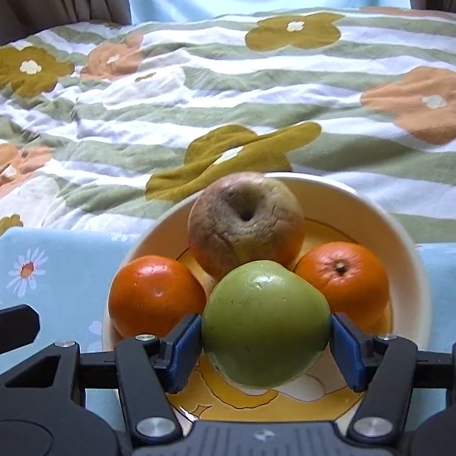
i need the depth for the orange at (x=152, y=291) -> 7.8 in.
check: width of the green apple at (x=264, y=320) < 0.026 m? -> No.
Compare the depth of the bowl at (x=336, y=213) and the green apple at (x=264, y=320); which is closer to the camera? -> The green apple.
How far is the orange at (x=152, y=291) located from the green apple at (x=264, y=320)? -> 3.9 in.
